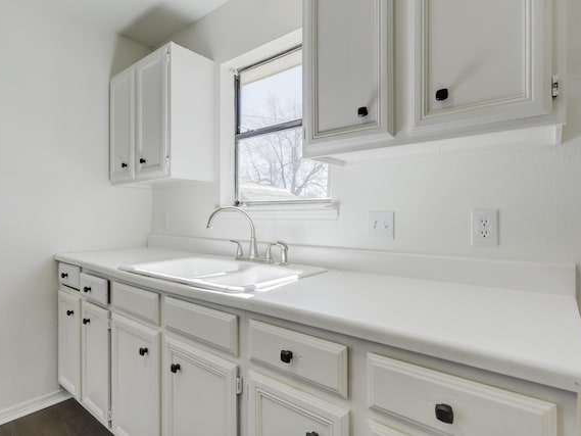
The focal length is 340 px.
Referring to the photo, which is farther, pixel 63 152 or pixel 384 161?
pixel 63 152

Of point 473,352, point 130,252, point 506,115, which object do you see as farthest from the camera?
point 130,252

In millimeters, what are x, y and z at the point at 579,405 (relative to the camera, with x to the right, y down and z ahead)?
(877, 572, 1056)

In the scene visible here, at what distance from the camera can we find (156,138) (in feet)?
6.54

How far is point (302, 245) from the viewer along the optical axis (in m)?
1.66

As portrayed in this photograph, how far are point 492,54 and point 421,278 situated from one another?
77 cm

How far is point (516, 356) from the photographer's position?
2.06 feet

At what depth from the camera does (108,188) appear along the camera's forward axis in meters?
2.36

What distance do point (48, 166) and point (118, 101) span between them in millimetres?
631

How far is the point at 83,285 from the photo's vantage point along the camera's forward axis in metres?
1.80

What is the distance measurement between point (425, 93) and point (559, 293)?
0.74 meters

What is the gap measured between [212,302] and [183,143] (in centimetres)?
117

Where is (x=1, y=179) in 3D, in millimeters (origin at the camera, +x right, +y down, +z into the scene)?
(-1671, -224, 1883)

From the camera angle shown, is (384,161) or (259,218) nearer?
(384,161)

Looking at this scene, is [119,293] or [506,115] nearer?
[506,115]

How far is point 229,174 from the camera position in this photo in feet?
7.04

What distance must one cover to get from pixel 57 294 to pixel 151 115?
1.28 m

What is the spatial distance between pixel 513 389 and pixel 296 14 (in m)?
1.77

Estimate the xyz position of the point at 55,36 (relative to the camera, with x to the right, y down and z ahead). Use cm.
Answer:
(-150, -116, 209)

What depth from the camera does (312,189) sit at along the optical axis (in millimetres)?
1795

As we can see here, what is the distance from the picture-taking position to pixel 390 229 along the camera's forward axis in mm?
1411

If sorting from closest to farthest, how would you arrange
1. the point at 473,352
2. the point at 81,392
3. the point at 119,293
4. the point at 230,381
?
the point at 473,352, the point at 230,381, the point at 119,293, the point at 81,392

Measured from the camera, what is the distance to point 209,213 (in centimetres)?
216
